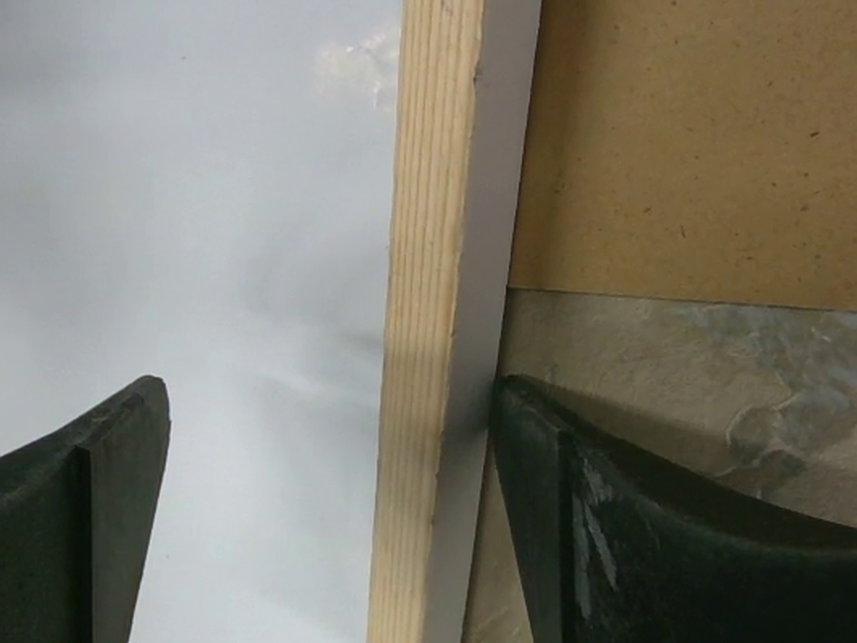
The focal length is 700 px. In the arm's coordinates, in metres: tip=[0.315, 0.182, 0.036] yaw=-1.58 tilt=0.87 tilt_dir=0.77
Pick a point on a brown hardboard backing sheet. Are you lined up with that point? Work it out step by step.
Brown hardboard backing sheet: at (769, 141)
Spot straight below the gripper: (398, 356)
Offset right in the image: about 0.070 m
Offset up in the image: about 0.054 m
Image right, in the arm's axes = (cos(yaw), sin(yaw)) = (cos(-1.58), sin(-1.58)) = (-0.009, -1.000)
Image up, in the arm's axes = (-sin(yaw), cos(yaw)) = (1.000, -0.009)
Move = offset right * image right + offset up * image up = 0.070 * (-0.009, -1.000) + 0.054 * (1.000, -0.009) = (0.053, -0.070) m
Goal = tip + move = (0.315, 0.182) + (0.053, -0.070) = (0.368, 0.112) m
Length of the move = sqrt(0.053^2 + (-0.070)^2) = 0.088 m
Lined up (within 0.02 m)? 0.088 >= 0.02, so no
